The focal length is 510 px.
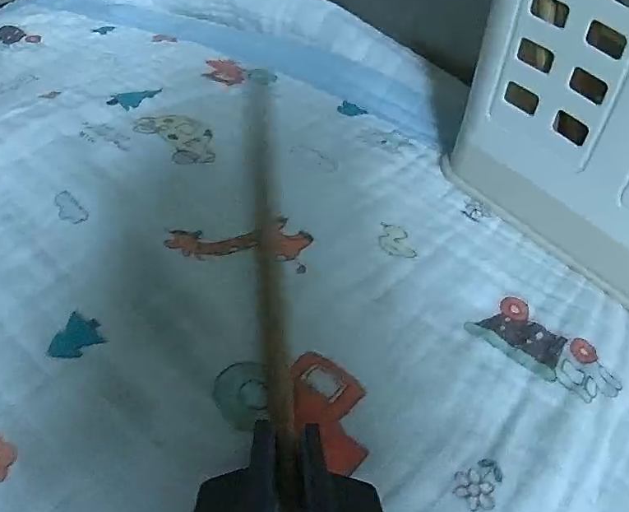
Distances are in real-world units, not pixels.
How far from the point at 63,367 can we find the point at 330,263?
0.09m

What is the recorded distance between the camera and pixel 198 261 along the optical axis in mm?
166

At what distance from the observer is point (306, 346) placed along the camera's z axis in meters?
0.15

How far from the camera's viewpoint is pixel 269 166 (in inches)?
8.20

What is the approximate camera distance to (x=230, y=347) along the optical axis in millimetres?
143

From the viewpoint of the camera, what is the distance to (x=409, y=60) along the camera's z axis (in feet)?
0.88

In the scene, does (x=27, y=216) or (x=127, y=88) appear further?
(x=127, y=88)

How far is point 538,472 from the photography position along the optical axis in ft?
0.41

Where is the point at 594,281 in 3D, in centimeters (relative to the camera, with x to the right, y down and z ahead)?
(11.6, 0.8, 18.7)

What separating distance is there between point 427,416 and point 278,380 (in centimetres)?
4.3

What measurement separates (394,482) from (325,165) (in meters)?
0.14

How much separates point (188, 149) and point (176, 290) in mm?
80

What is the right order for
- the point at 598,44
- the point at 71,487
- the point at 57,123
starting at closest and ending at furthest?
1. the point at 71,487
2. the point at 598,44
3. the point at 57,123

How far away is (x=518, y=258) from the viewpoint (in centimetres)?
18.9

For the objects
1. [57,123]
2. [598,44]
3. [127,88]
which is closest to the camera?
[598,44]

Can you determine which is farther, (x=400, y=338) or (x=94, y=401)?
(x=400, y=338)

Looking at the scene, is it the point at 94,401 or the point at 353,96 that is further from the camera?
the point at 353,96

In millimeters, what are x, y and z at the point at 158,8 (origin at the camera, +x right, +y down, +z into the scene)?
(-114, -191, 340)

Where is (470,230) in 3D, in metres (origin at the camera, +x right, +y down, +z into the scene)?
(0.062, -0.011, 0.196)

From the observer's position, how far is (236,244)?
0.568 feet

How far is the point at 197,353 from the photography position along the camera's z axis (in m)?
0.14

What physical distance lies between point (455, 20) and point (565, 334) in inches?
7.51

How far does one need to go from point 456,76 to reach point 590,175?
0.442 ft
